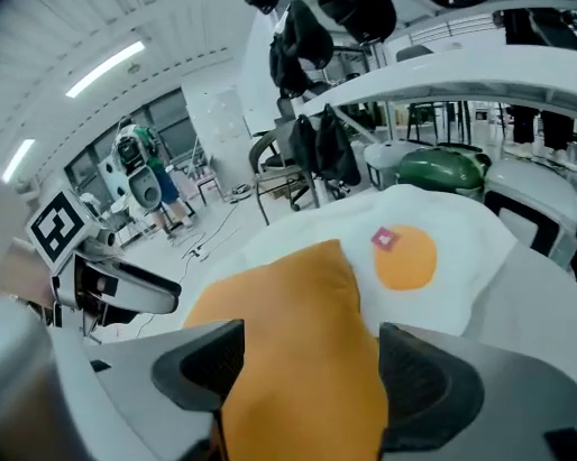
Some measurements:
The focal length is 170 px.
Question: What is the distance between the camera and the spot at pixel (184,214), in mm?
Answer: about 2040mm

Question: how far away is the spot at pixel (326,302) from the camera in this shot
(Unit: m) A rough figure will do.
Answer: about 0.21m

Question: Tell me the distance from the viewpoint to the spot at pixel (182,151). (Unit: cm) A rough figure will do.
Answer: about 322cm

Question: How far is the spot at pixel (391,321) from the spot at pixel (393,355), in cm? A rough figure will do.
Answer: about 23cm

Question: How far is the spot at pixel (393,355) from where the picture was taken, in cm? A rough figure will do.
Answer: about 6cm

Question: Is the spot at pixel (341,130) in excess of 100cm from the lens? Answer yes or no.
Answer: no

